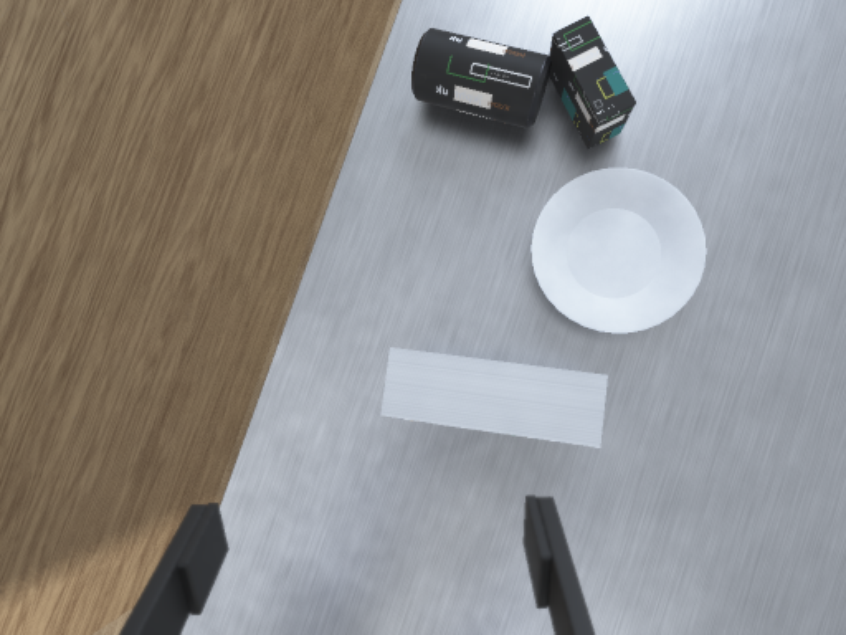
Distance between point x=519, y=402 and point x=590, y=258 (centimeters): 19
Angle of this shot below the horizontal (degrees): 81
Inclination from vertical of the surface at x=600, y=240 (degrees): 90
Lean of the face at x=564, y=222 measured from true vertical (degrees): 62
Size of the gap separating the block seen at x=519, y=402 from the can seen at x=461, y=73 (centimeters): 23
